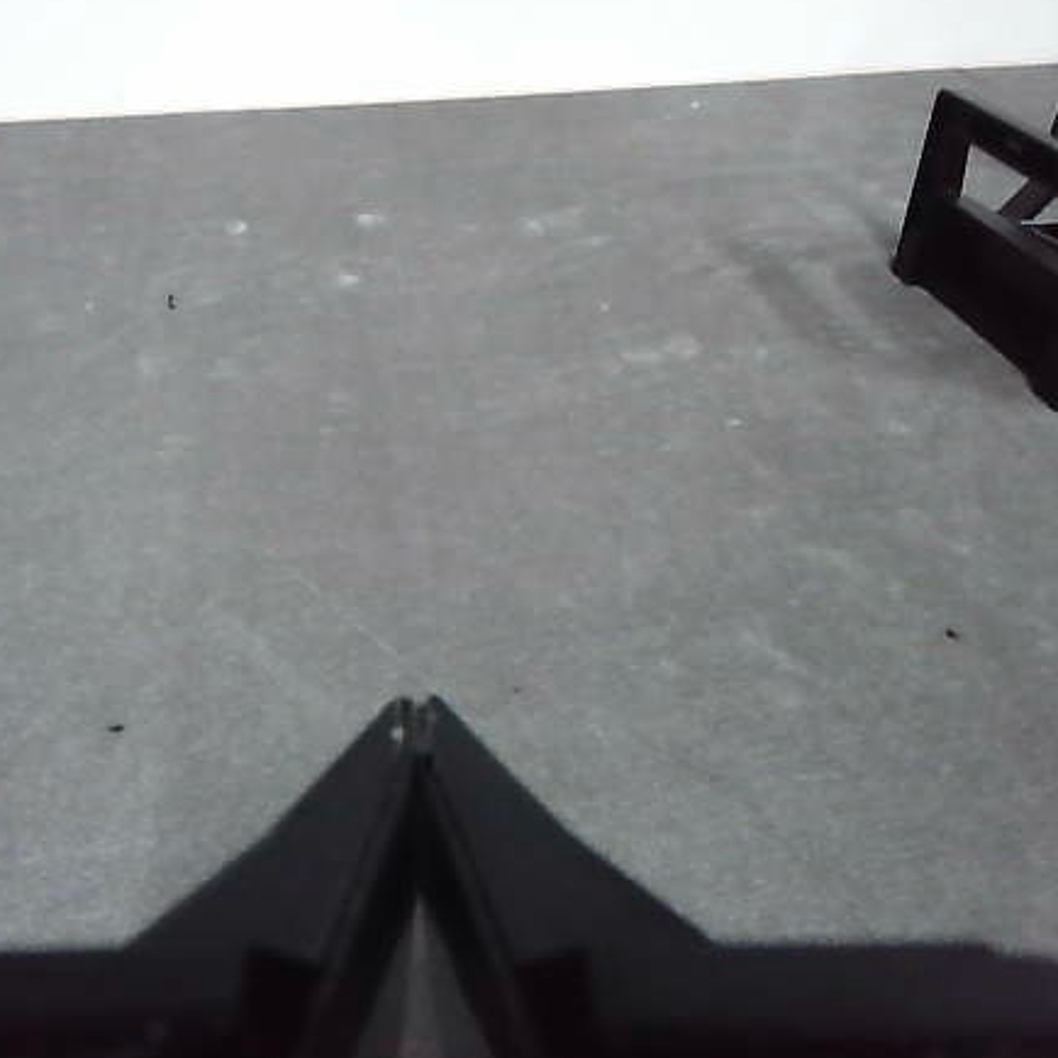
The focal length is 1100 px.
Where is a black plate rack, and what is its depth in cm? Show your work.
Pixel: (1044, 240)
Edge pixels: (1033, 132), (1033, 388)
Span in the image = 388 - 132 = 256 px
True span ≈ 8.9 cm
Distance = focal length × true span / span in the image = 1100 × 8.9 / 256 = 38.2 cm
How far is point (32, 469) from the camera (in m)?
0.371
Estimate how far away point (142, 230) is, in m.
0.542
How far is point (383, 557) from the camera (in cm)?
32.9
